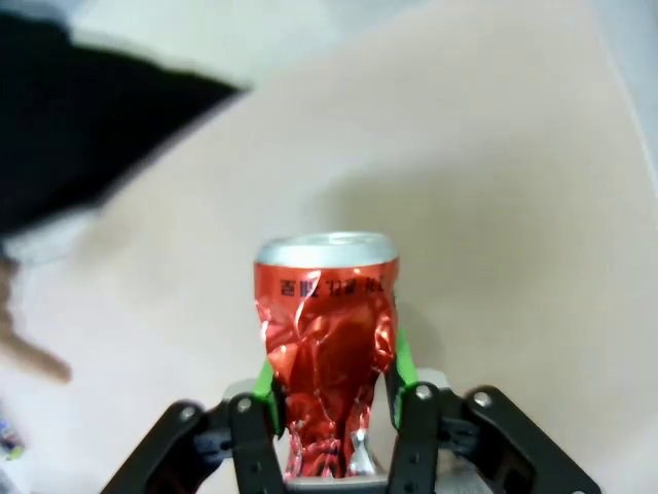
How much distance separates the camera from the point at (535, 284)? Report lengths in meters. 0.190 meters
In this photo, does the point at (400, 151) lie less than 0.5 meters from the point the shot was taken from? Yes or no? yes
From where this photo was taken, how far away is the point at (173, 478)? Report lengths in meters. 0.085 meters
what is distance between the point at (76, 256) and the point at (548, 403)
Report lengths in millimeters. 374 millimeters
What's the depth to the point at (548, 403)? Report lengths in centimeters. 20.5 centimeters
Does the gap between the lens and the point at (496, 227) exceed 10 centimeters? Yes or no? yes
